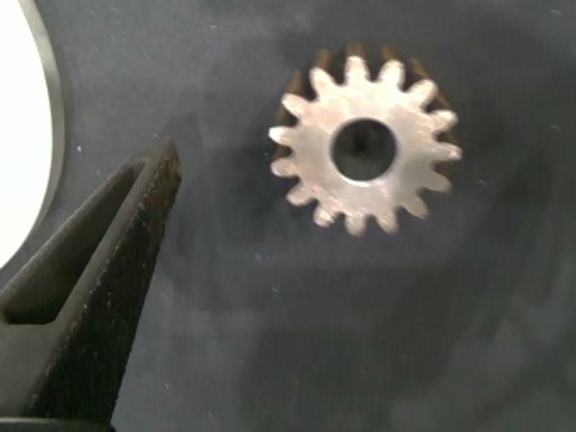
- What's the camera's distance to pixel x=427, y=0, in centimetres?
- 12.7 cm.
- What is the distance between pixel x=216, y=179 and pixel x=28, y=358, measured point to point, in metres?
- 0.085 m.
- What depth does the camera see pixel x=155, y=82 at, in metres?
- 0.143 m.
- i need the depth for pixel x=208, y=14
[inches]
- 5.3 in.
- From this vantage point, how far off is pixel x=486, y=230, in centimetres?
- 15.2 cm.
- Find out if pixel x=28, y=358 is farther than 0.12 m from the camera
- Nope.
